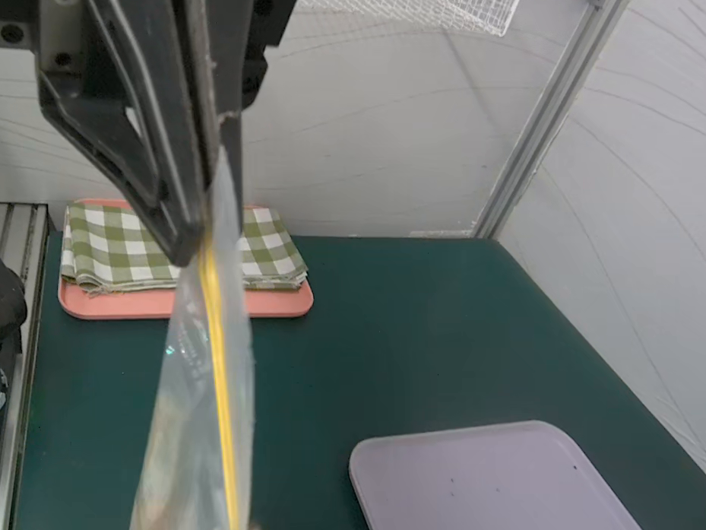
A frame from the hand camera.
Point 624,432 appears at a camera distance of 70.9 cm.
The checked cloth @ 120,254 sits 59.9 cm from the camera.
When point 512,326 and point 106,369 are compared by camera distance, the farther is point 512,326.
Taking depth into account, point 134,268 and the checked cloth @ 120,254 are 3.0 cm apart.
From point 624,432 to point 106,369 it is 61.9 cm.
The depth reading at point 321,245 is 80.2 cm.
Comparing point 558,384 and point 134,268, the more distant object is point 558,384.
